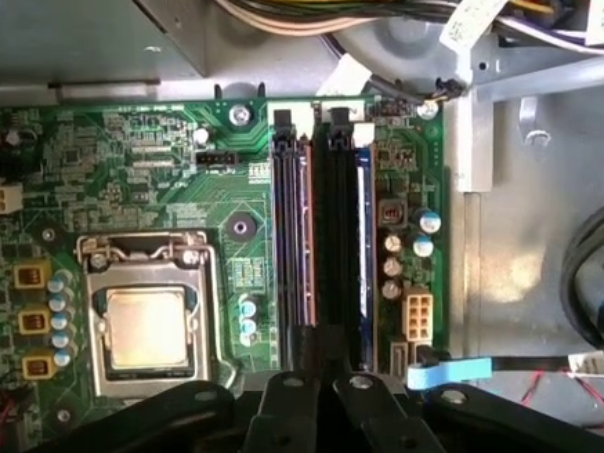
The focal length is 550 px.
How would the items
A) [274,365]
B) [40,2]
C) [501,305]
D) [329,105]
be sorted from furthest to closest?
[501,305]
[274,365]
[329,105]
[40,2]

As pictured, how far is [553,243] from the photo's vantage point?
24.3 centimetres

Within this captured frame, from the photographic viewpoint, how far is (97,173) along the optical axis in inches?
8.09

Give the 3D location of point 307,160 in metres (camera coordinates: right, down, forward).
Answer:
(0.002, -0.024, 0.197)

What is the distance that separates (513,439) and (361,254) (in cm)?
10.1

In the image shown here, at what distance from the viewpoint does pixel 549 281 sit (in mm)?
246

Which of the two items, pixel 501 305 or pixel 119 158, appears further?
pixel 501 305

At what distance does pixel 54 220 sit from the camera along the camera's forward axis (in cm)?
20.7

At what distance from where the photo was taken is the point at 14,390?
8.49 inches

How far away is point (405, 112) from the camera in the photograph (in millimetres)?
212

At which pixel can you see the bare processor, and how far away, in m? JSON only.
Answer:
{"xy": [147, 322], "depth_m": 0.212}

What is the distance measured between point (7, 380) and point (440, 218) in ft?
0.606

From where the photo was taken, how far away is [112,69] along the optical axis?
0.175 m

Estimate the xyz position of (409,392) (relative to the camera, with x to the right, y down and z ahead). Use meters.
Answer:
(0.023, 0.036, 0.122)

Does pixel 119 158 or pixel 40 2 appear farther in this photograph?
pixel 119 158

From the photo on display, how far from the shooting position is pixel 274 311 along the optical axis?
219 millimetres

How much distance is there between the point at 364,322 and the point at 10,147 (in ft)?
0.490
